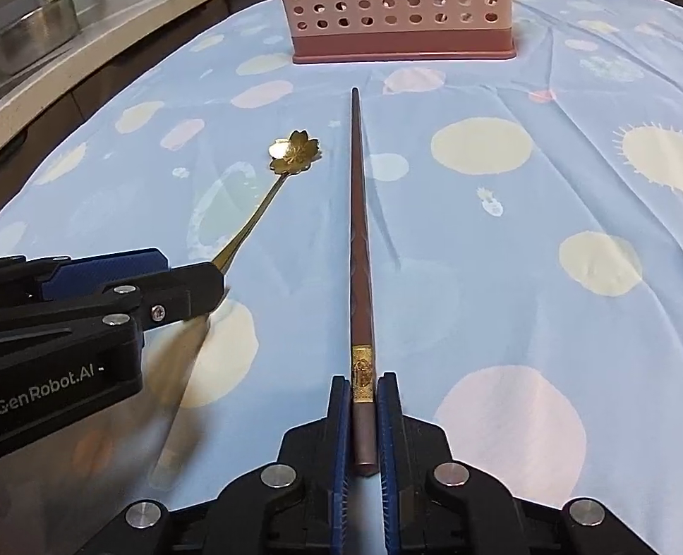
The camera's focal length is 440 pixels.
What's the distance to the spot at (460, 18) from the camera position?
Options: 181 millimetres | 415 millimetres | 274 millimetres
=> 274 millimetres
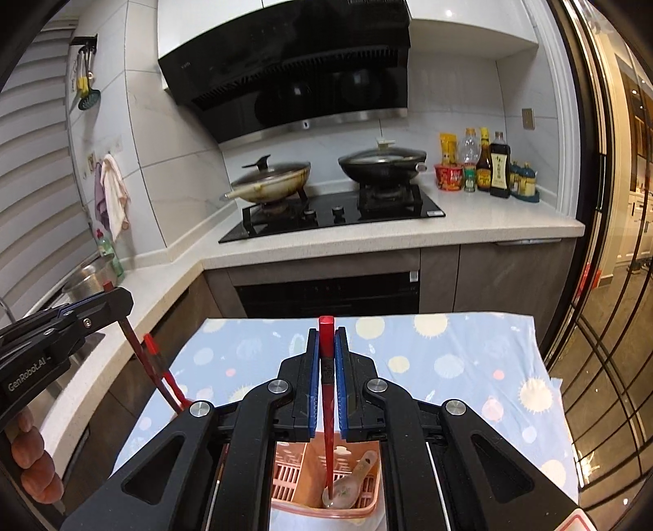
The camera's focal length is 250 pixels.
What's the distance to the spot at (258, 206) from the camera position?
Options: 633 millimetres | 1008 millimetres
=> 1008 millimetres
